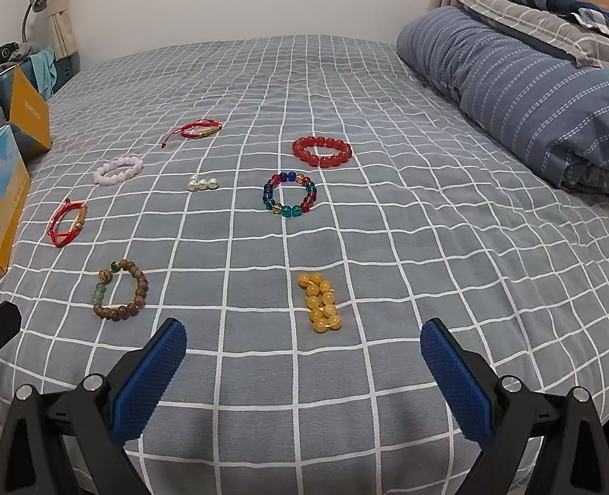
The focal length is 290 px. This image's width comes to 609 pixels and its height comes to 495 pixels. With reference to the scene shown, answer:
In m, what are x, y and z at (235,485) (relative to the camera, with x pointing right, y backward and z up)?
(-0.039, -0.119, -0.135)

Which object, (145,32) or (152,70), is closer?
(152,70)

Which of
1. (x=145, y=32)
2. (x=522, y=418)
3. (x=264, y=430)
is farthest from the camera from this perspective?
(x=145, y=32)

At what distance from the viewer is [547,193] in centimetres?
30.5

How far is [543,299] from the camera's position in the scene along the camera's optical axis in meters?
0.20

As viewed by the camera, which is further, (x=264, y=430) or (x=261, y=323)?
(x=261, y=323)

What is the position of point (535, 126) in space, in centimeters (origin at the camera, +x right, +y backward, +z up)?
(36.0, -31.4, 18.7)

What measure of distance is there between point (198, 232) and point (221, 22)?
1141 millimetres

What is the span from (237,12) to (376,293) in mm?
1228

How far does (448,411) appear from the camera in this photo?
14.5 centimetres

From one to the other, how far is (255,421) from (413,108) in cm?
63.2

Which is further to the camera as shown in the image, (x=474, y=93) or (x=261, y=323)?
(x=474, y=93)

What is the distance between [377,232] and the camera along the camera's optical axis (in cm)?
26.2

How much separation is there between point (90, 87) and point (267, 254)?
114.7cm

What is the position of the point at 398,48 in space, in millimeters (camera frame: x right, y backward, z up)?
(347, -838, 729)

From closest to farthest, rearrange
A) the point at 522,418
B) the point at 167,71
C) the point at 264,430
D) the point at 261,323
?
the point at 522,418
the point at 264,430
the point at 261,323
the point at 167,71

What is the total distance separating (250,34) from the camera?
943mm

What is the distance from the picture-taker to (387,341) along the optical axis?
18.6 cm

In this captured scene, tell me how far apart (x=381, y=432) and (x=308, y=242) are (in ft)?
0.54

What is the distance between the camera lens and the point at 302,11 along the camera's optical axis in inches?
34.65

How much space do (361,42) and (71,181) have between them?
1105 mm

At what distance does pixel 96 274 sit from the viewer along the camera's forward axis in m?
0.21

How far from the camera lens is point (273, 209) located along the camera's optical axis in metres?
0.28
